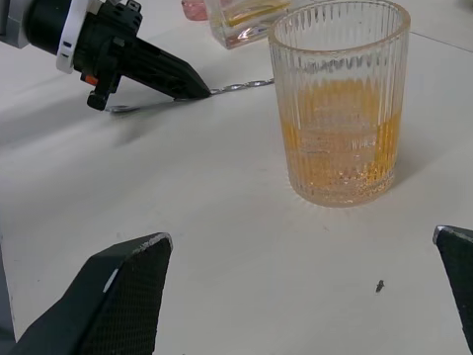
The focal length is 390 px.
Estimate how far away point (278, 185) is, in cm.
24.4
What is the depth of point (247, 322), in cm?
17.8
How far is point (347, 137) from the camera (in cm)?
19.4
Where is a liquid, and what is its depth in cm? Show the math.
Location: (342, 144)
Edge pixels: (284, 143), (396, 143)
Size in the image = 396 - 284 = 112 px
Real size ≈ 6.1 cm
Distance = focal length × real size / size in the image = 390 × 6.1 / 112 = 21.2 cm
